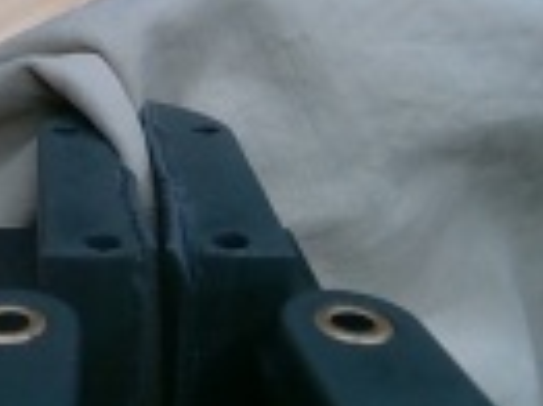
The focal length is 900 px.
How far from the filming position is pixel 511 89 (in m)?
0.129

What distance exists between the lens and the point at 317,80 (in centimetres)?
12.0

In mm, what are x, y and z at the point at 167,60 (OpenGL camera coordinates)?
(-13, 18, -116)

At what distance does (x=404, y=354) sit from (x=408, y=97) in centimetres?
5.4

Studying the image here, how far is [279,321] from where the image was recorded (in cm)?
7.6

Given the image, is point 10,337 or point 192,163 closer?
point 10,337

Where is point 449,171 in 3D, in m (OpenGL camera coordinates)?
(0.022, 0.004, -0.124)

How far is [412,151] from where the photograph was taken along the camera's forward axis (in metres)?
0.119

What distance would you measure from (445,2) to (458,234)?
0.032 m

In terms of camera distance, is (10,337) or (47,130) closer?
(10,337)

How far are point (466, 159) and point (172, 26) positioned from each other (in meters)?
0.041

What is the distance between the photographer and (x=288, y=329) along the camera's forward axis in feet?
0.244

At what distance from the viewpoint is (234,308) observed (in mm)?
80

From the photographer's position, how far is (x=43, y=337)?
68 mm

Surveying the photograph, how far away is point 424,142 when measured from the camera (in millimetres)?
120

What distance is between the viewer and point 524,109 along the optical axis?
13.0 centimetres

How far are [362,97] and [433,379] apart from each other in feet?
0.181

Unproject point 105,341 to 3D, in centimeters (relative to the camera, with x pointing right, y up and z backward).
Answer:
(-1.4, -1.2, -7.9)

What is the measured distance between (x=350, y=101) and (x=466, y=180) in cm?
1.9
